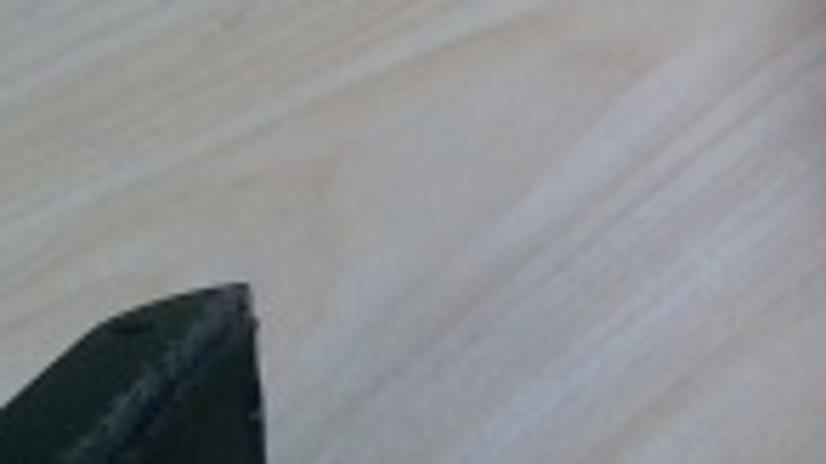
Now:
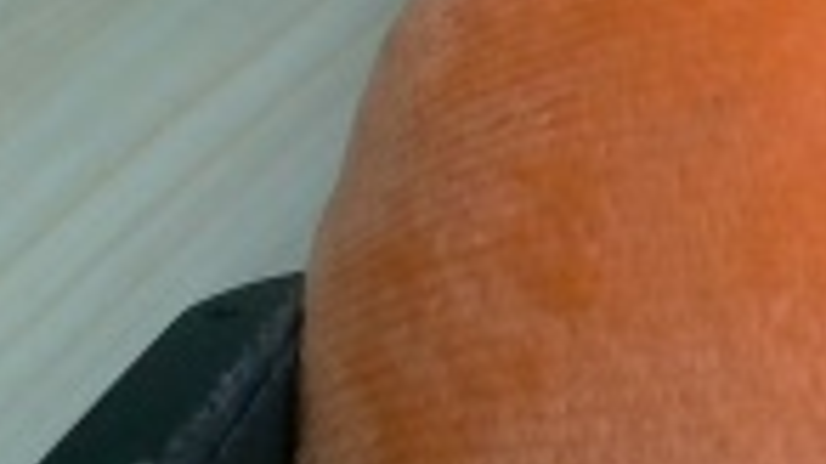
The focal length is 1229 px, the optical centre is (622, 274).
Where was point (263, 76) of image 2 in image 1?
out of view
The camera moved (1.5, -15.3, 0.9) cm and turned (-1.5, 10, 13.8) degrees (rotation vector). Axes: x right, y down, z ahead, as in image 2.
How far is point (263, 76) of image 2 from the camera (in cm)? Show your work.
In image 1: out of view, so can't triangulate
Depth ≈ 28.1 cm
